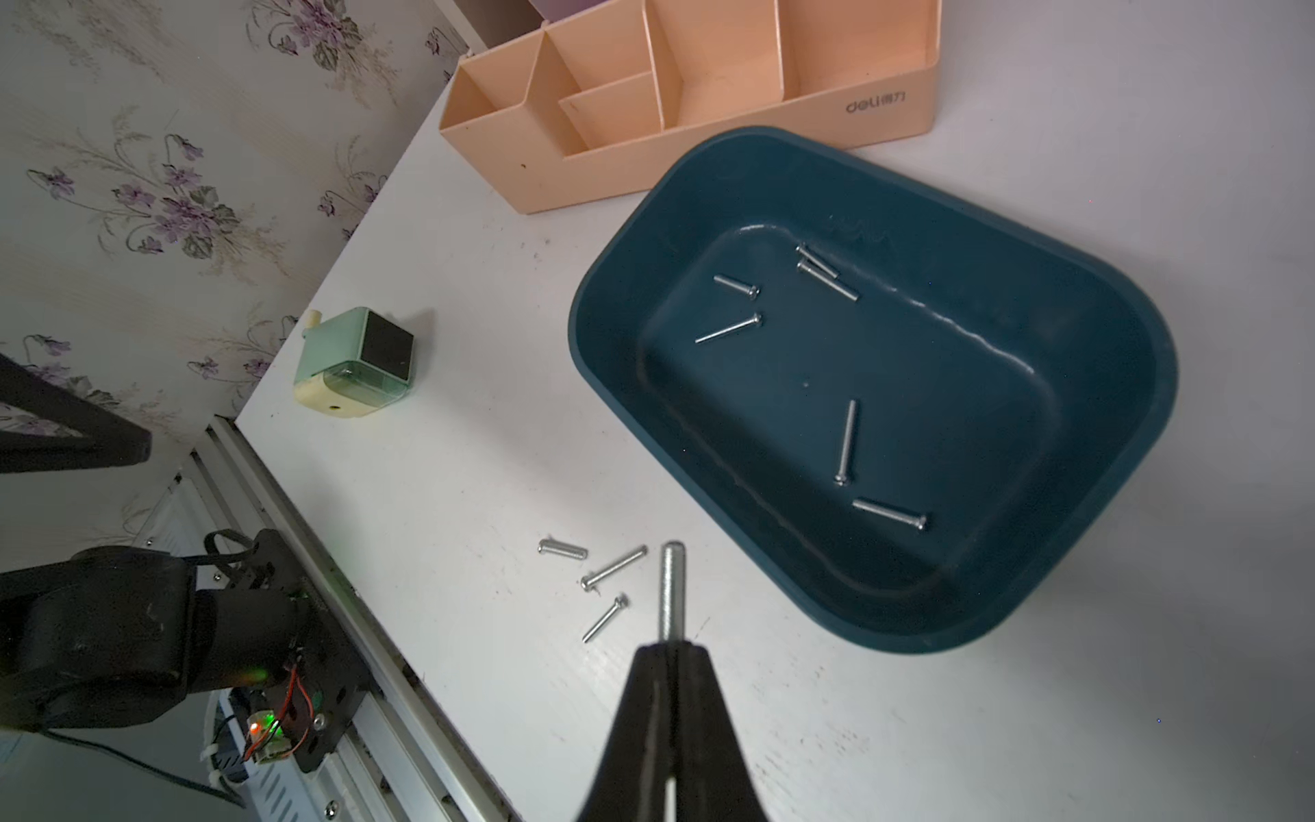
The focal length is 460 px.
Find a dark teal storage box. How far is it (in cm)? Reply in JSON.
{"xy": [1067, 357], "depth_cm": 20.5}
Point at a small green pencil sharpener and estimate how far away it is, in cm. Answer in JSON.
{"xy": [357, 364], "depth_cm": 36.8}
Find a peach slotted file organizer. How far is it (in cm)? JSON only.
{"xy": [711, 107], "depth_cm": 32.4}
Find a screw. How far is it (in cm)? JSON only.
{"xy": [672, 591], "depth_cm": 10.1}
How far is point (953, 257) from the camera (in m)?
0.219
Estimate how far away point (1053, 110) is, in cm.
25.8
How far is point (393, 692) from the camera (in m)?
0.315
